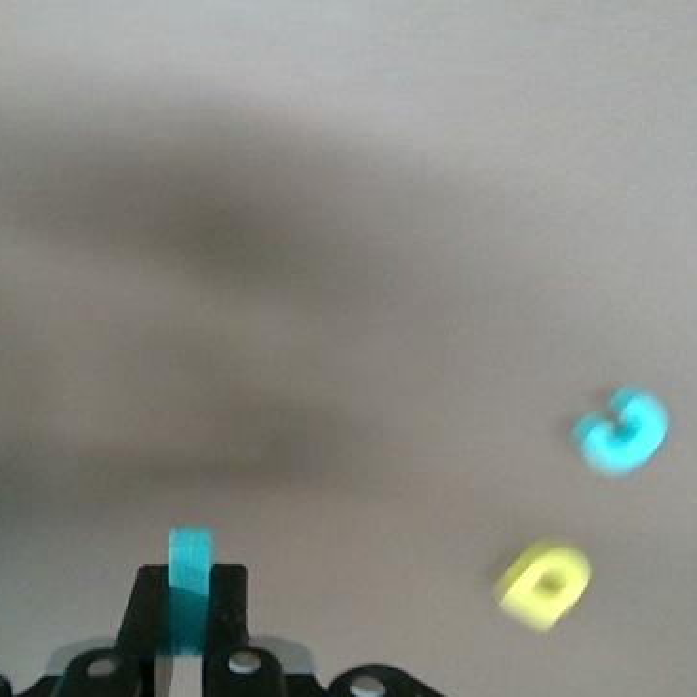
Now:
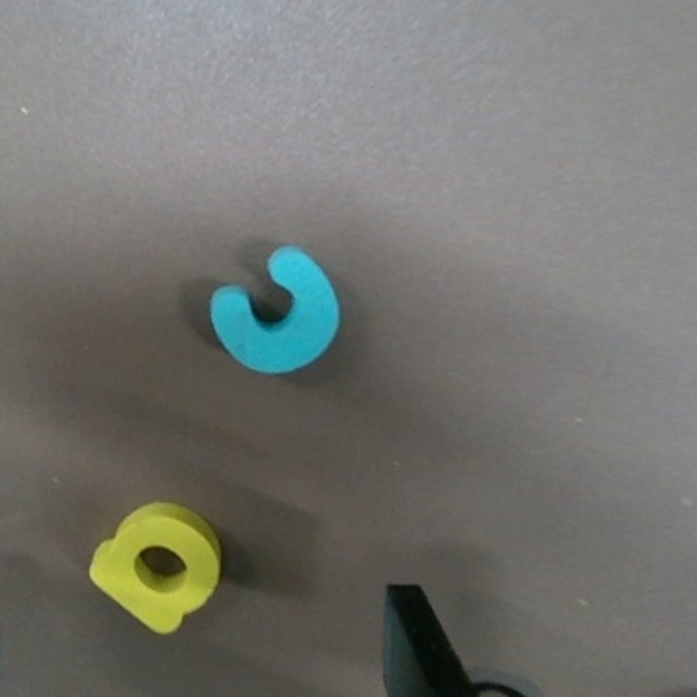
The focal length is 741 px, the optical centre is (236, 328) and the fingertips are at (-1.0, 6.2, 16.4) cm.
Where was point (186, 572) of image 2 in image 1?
[564, 585]
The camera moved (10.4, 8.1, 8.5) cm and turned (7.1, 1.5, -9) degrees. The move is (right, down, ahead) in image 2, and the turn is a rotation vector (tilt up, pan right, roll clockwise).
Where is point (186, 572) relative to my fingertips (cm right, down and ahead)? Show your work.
Same point in image 1: (564, 585)
Lens distortion: small
Corrected for the turn = (564, 585) rotated by (-7.1, -1.5, 9) degrees = (506, 739)
Shift in x = 506 - 186 = 320 px
Pixels from centre = 506 - 236 = 270 px
Depth = (focal length * move right - pixels from centre * move ahead) / shift = (741 * 10.4 - 270 * 8.5) / 320 = (7706.4 - 2295) / 320 = 5411.4 / 320 = 16.9 cm
Right of the camera = (x - centre x) * depth / focal length = (186 - 236) * 16.9 / 741 = -1.1 cm
Down from the camera = (y - centre y) * depth / focal length = (572 - 328) * 16.9 / 741 = 5.6 cm
From the fingertips = (right, down, depth) - fingertips = (-1.1, 5.6, 16.9) - (-1.0, 6.2, 16.4) = (-0.1, -0.6, 0.5) cm
Would the fingertips close on that exact spot? maybe
